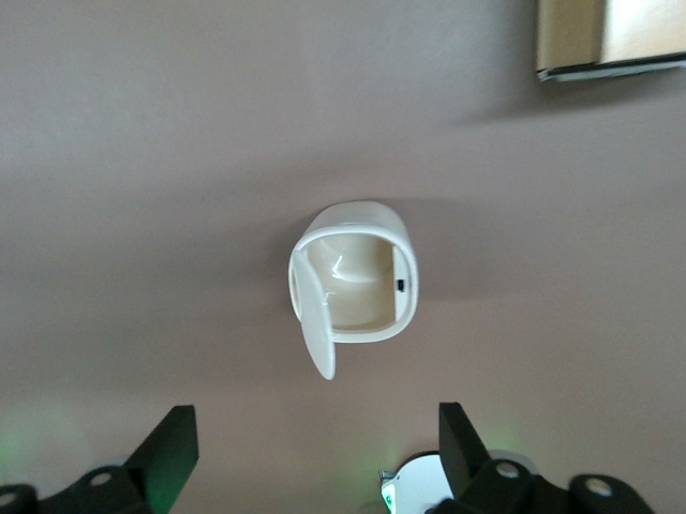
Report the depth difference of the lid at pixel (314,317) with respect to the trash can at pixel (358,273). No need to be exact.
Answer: Something like -0.14 meters.
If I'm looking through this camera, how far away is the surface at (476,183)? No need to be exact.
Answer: About 0.51 meters.
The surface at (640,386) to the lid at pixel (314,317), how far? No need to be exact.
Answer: About 0.51 meters apart.
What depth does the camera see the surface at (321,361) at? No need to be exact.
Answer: I'd estimate 0.39 meters.
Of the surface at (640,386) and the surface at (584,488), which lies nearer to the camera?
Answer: It looks like the surface at (584,488) is nearer.
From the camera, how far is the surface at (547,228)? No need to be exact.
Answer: About 0.52 meters.
